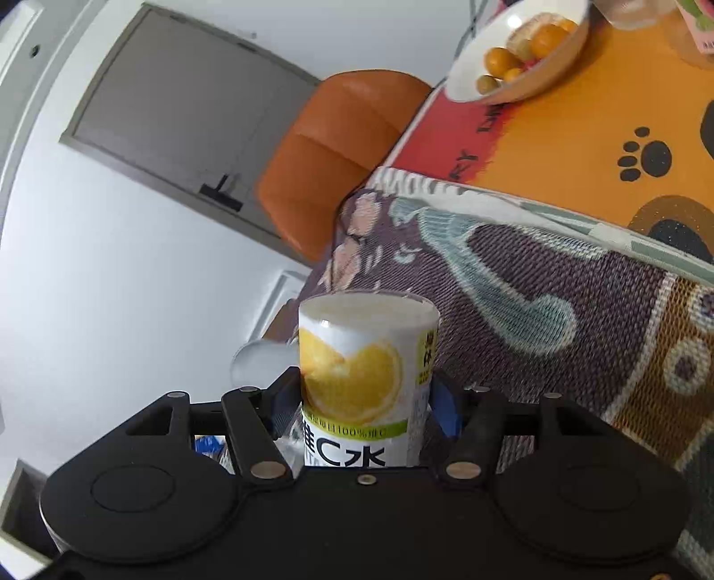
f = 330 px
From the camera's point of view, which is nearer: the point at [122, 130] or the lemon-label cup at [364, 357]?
Comparing the point at [122, 130] with the lemon-label cup at [364, 357], the nearer to the camera is the lemon-label cup at [364, 357].
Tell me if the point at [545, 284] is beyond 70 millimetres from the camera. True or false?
true
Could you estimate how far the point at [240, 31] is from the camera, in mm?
Measured from the camera, the point at [240, 31] is 1073 millimetres away.
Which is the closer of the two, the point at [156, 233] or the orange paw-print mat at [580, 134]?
In this photo, of the point at [156, 233] and the orange paw-print mat at [580, 134], the one closer to the camera is the orange paw-print mat at [580, 134].
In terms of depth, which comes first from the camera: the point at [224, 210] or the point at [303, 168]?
Of the point at [224, 210] and the point at [303, 168], nearest the camera position is the point at [303, 168].
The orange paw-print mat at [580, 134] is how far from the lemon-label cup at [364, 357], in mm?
The lemon-label cup at [364, 357] and the orange paw-print mat at [580, 134] are 211 millimetres apart.
